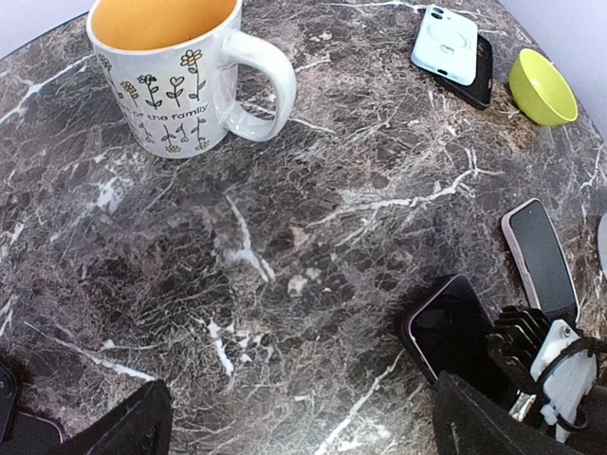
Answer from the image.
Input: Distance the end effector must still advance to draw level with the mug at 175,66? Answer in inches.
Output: Approximately 3.8 inches
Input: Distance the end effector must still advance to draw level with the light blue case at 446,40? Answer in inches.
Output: Approximately 12.6 inches
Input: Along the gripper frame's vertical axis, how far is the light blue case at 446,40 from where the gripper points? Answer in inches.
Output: Up: 6.5 inches
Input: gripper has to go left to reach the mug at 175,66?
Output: Yes
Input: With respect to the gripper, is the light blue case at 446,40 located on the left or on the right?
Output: Right
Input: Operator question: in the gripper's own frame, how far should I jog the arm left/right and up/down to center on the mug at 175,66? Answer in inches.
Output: Left: 2.4 inches, up: 4.1 inches
